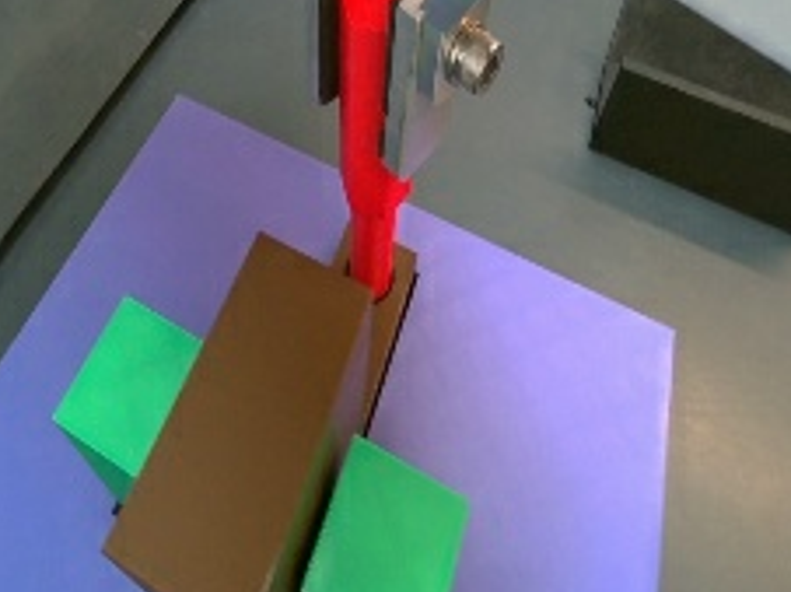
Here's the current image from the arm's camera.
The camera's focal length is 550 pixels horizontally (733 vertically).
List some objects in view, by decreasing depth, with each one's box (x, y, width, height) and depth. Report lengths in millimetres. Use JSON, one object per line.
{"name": "brown block", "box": [332, 228, 84, 203], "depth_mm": 204}
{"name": "green block", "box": [52, 298, 151, 203], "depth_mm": 142}

